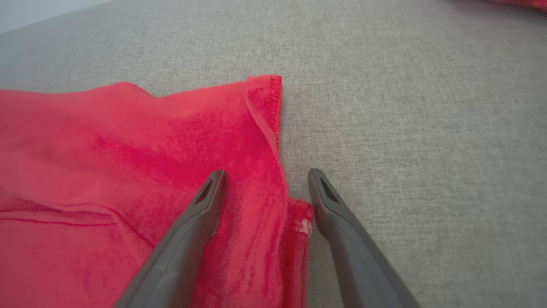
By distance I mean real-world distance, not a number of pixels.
the spot at x=130, y=102 to the spot at x=277, y=183 dist ... 105 mm.
the spot at x=484, y=169 depth from viewpoint ... 95 mm.
range the spot at x=408, y=179 to the spot at x=484, y=169 ... 37 mm.
the spot at x=408, y=179 depth estimate ... 99 mm.
lens-to-spot at x=255, y=138 distance ... 112 mm.
real distance the spot at x=150, y=245 to the spot at x=389, y=128 ... 135 mm.
farther from camera (the spot at x=277, y=183 vs the spot at x=130, y=102) ... The spot at x=130, y=102.
the spot at x=389, y=128 camera range ... 111 mm.
